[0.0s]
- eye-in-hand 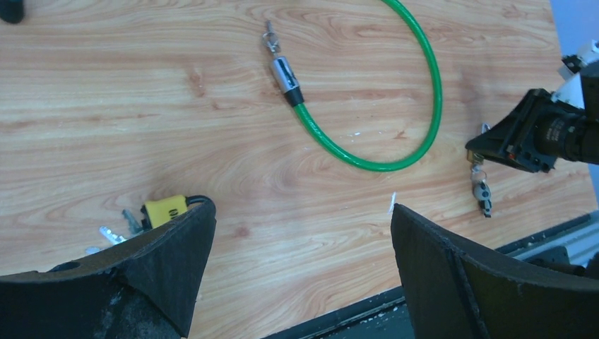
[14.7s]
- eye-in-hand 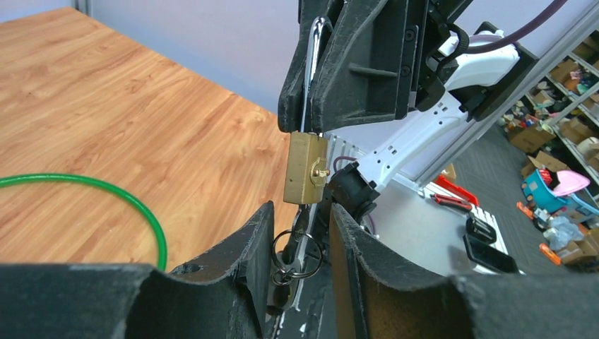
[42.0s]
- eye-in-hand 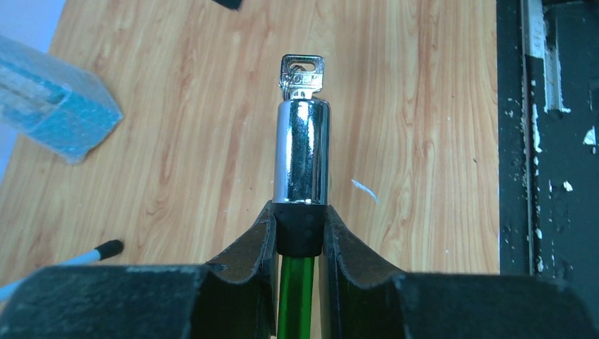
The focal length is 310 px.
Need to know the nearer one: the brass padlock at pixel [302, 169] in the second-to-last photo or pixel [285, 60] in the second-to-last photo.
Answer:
the brass padlock at pixel [302, 169] in the second-to-last photo
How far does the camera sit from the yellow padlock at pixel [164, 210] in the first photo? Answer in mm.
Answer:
278 mm
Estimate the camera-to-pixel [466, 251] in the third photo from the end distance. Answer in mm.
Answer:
88 mm
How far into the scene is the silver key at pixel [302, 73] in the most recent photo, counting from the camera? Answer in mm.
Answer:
120 mm
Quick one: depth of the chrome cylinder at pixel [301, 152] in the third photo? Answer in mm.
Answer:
111 mm
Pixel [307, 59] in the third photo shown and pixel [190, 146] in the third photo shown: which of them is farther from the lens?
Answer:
pixel [190, 146] in the third photo shown
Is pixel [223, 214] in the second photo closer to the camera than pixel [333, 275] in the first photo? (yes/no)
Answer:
no
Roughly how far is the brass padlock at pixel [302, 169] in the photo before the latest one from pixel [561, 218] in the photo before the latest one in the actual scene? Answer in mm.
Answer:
3831 mm
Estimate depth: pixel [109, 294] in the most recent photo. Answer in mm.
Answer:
32 mm
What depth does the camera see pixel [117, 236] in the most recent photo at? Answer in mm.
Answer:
381 mm
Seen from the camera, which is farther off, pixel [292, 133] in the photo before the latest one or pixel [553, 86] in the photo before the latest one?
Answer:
pixel [553, 86] in the photo before the latest one
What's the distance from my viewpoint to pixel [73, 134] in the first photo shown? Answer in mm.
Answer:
279 mm
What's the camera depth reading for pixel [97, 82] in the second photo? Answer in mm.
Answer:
617 mm
